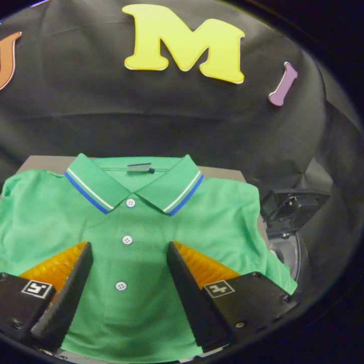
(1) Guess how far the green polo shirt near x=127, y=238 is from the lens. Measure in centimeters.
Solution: 12.4
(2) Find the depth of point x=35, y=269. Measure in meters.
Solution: 0.052
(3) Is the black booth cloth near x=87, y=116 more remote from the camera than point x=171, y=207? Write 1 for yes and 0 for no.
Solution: 1
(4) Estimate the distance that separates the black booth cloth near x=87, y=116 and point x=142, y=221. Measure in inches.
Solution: 18.7
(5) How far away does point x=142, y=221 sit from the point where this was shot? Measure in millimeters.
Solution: 139
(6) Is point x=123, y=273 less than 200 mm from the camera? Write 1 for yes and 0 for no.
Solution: 1
